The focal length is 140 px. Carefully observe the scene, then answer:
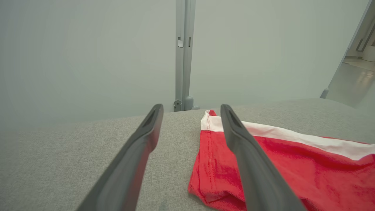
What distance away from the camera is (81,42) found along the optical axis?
45.3 centimetres

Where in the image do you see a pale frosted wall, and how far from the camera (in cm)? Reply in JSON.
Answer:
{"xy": [88, 58], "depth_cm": 48.1}

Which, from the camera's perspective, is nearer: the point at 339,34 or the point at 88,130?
the point at 88,130

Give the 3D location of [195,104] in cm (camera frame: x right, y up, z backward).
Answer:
(4.3, -1.7, -71.5)

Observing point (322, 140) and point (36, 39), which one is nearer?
point (322, 140)

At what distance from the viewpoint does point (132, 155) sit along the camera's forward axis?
0.221 ft

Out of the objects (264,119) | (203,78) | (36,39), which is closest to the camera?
(264,119)

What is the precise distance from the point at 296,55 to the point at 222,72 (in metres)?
0.42

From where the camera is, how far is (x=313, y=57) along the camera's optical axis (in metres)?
0.76

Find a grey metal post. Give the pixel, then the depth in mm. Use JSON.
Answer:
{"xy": [180, 52], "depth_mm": 563}

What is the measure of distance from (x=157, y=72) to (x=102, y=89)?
220 mm

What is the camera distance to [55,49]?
442 mm

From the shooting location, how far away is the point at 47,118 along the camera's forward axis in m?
0.53

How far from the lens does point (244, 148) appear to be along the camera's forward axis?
0.07 m

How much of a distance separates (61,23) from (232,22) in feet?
1.93

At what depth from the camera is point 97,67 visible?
0.50 meters

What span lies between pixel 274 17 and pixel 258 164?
74.3 cm

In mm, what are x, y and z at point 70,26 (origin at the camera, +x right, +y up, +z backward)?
(-360, 229, -426)

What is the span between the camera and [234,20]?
0.56 m
